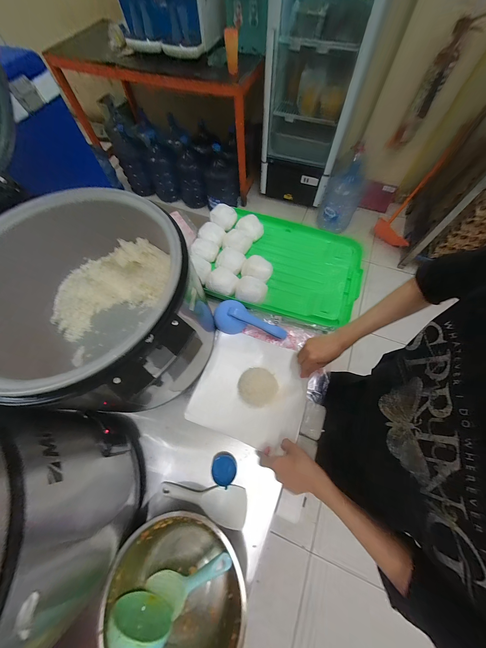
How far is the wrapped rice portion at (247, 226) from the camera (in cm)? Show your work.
Opposite edges: (239, 218), (262, 235)
True size ≈ 9.7 cm
Size in pixels = √((262 - 239)² + (235 - 218)²) = 29 px
Focal length ≈ 220 px
Depth = focal length × true size / size in pixels = 220 × 9.7 / 29 = 73.6 cm
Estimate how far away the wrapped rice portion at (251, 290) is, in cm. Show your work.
Opposite edges: (236, 285), (265, 295)
True size ≈ 9.1 cm
Size in pixels = √((265 - 236)² + (295 - 285)²) = 31 px
Depth = focal length × true size / size in pixels = 220 × 9.1 / 31 = 64.6 cm
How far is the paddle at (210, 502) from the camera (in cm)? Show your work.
Opposite edges: (162, 492), (247, 495)
True size ≈ 17.7 cm
Size in pixels = √((247 - 162)² + (495 - 492)²) = 85 px
Depth = focal length × true size / size in pixels = 220 × 17.7 / 85 = 45.8 cm
